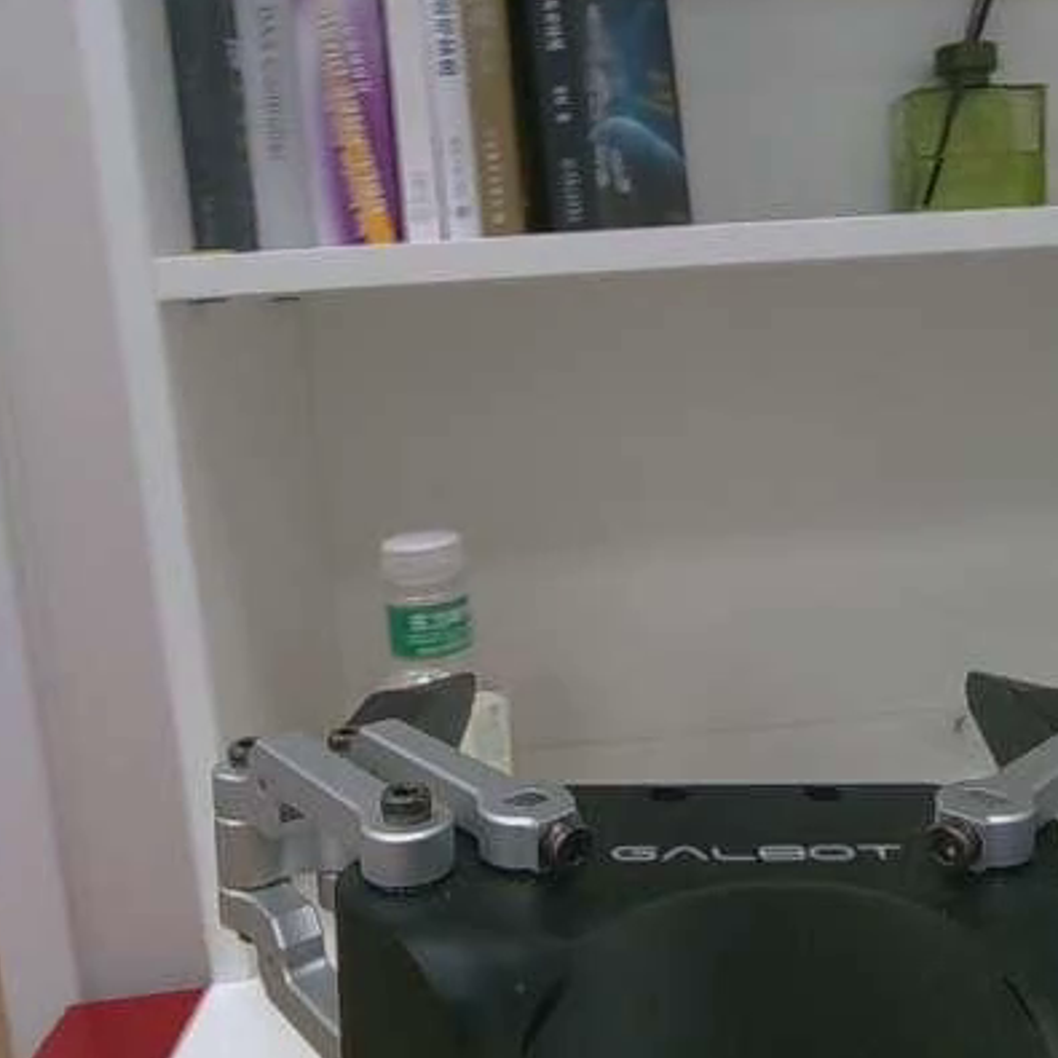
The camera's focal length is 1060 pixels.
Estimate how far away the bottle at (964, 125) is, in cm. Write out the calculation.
Physical span ~ 9.7 cm
Opposite edges: (895, 125), (1045, 125)
Apparent span = 1045 - 895 = 150 px
Distance = focal length * physical span / apparent span = 1060 * 9.7 / 150 = 68.5 cm
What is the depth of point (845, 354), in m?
0.731
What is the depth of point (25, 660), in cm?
71.2
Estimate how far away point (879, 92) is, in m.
0.703
